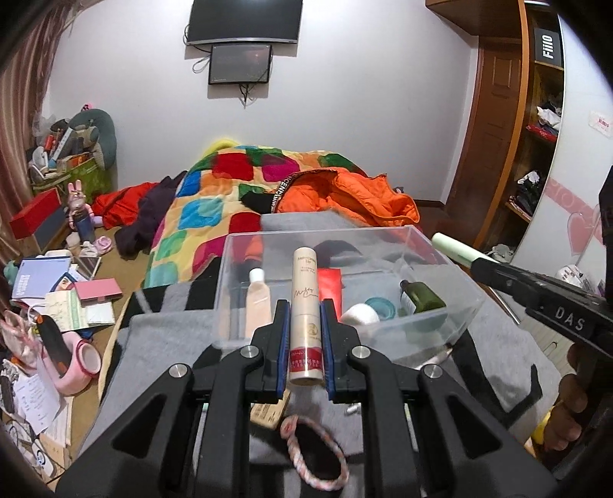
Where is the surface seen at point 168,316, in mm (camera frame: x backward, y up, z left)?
(-232, -81, 161)

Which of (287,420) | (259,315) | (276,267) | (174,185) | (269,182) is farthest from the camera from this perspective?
(174,185)

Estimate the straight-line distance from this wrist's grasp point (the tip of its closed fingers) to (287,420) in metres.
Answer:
0.107

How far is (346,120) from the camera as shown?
1608 mm

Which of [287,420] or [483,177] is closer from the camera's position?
[287,420]

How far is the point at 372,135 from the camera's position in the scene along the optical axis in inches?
67.84

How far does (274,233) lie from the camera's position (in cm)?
28.6

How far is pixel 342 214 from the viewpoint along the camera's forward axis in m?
0.525

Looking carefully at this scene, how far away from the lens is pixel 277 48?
3.807 feet

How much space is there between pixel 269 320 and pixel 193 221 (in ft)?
1.520

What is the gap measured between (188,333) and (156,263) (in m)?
0.347

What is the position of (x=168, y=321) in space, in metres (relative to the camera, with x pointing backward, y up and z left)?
(-0.228, -0.085, 0.160)

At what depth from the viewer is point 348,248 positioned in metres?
0.316

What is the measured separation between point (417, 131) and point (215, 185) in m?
1.865

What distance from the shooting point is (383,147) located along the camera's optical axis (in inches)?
71.39

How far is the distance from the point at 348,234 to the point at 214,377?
10.28 inches

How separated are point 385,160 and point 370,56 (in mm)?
931

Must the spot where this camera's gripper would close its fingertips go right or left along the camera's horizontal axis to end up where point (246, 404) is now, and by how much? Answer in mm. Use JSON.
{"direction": "left", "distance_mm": 17}

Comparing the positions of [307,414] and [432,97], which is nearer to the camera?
[307,414]

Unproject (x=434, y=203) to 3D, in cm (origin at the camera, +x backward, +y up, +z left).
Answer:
(-231.7, 49.3, -142.4)

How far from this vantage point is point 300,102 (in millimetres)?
1450

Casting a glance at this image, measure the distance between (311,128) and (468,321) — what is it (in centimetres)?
169.9

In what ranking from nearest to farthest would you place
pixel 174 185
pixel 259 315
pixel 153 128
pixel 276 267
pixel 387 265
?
1. pixel 259 315
2. pixel 276 267
3. pixel 387 265
4. pixel 174 185
5. pixel 153 128

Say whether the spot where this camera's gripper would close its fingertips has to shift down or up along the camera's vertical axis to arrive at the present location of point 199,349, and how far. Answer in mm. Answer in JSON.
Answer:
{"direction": "down", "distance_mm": 72}

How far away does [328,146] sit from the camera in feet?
5.643

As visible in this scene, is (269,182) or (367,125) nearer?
(269,182)

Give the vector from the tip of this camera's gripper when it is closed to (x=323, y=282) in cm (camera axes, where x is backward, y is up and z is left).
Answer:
(-15.2, -0.8, -2.1)
